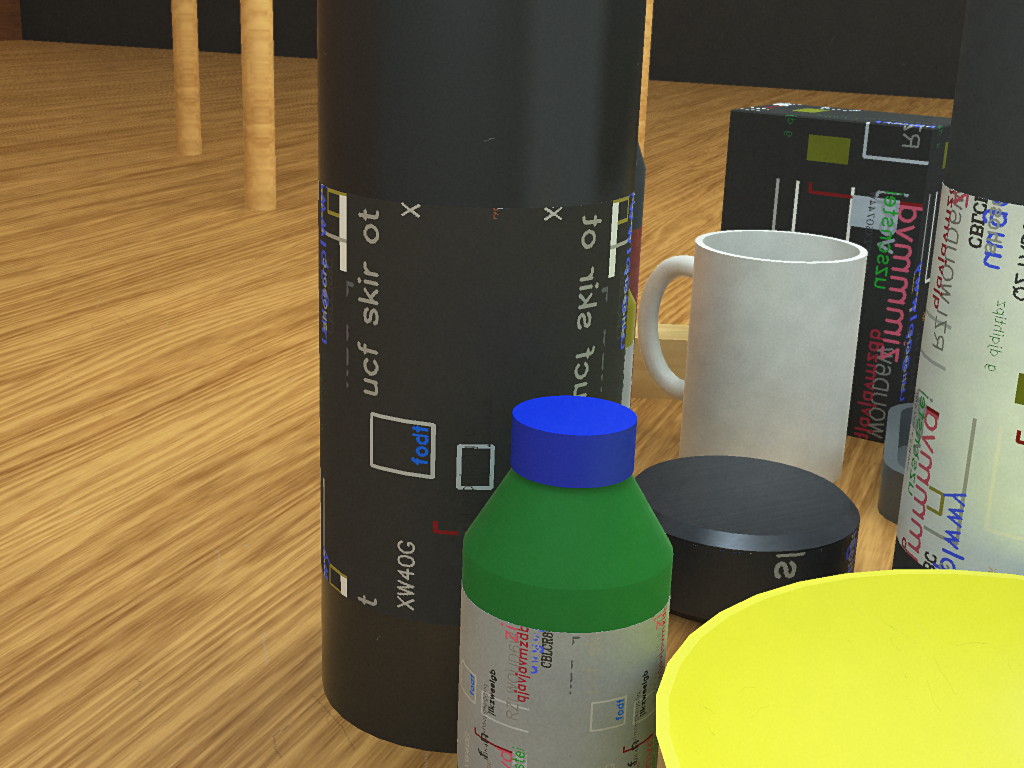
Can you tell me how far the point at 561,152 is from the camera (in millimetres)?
327

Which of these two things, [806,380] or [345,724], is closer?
[345,724]

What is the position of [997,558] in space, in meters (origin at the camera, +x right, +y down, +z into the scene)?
(0.142, 0.051, 0.385)

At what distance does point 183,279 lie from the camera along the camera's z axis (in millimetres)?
921

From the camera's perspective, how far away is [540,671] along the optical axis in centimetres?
30.8

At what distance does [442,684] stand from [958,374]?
17.5 centimetres

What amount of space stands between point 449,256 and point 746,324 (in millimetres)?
253

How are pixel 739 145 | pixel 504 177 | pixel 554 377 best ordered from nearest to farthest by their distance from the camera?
pixel 504 177 → pixel 554 377 → pixel 739 145

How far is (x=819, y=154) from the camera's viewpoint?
2.048ft

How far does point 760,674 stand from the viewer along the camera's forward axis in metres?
0.348

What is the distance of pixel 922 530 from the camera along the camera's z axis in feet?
1.335

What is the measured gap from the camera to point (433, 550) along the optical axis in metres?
0.353

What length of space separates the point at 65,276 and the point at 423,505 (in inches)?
25.39

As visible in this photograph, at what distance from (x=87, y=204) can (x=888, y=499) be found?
871 mm

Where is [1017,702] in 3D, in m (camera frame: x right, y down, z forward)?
(0.140, 0.088, 0.364)

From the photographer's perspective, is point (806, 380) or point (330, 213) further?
point (806, 380)

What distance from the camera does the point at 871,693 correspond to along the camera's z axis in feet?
1.191
